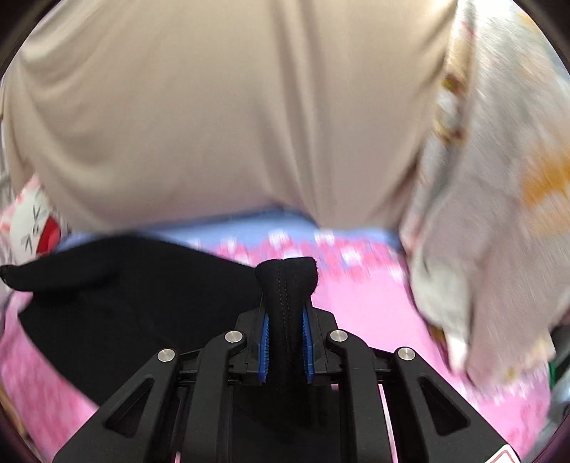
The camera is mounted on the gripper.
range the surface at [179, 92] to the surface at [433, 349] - 54 cm
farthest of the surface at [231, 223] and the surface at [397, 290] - the surface at [231, 223]
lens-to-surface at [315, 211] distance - 42 cm
